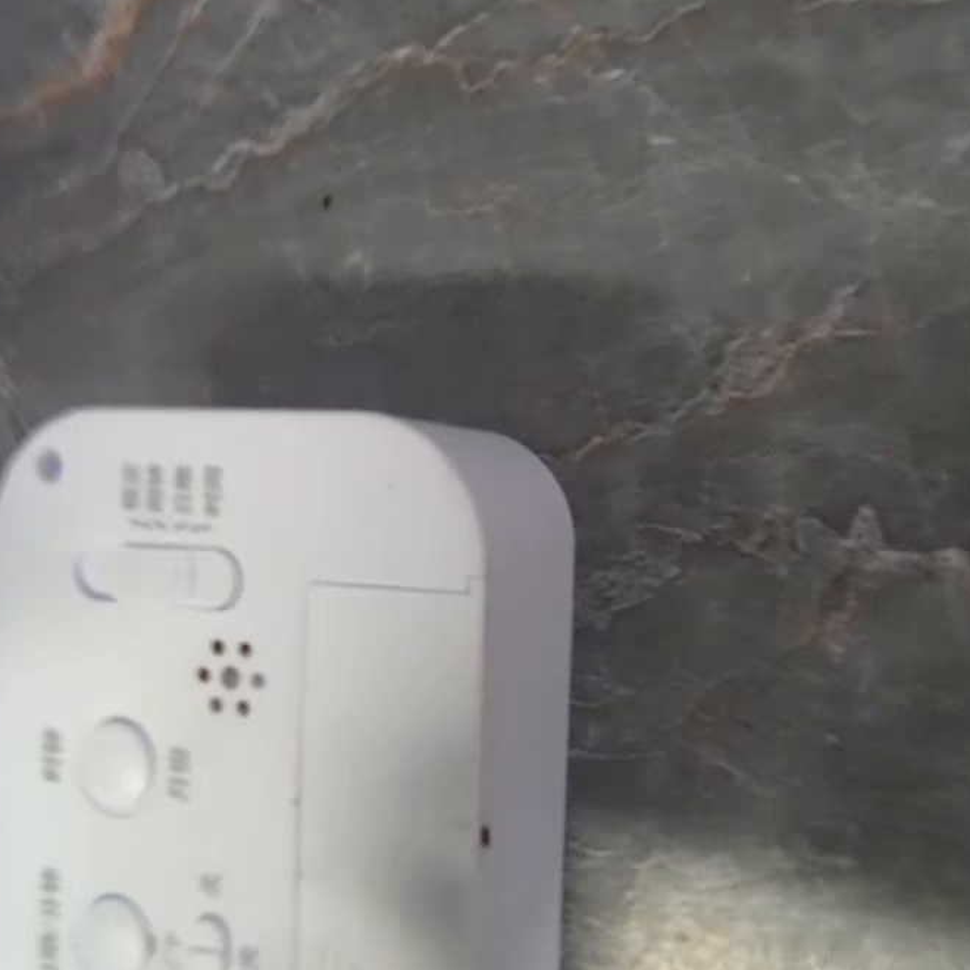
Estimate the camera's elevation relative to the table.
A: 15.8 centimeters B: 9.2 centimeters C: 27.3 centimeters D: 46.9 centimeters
A: 15.8 centimeters

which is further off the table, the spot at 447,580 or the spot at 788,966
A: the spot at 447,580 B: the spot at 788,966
A: the spot at 447,580

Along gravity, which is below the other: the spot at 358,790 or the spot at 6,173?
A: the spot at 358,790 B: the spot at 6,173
B: the spot at 6,173

